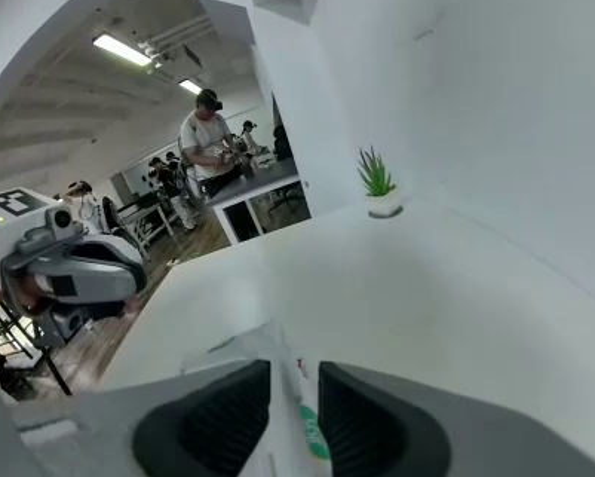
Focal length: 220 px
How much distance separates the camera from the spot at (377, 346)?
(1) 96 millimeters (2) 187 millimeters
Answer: 2
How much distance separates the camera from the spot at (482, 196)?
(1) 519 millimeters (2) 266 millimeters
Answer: 2
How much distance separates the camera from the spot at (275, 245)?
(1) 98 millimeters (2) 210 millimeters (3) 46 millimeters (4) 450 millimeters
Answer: 4
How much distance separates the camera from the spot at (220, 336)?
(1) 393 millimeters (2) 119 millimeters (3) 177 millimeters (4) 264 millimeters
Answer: 4
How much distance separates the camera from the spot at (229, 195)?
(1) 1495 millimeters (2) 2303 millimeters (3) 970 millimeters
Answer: 1
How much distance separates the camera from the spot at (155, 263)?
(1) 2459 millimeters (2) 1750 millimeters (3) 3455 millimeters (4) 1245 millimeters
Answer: 3
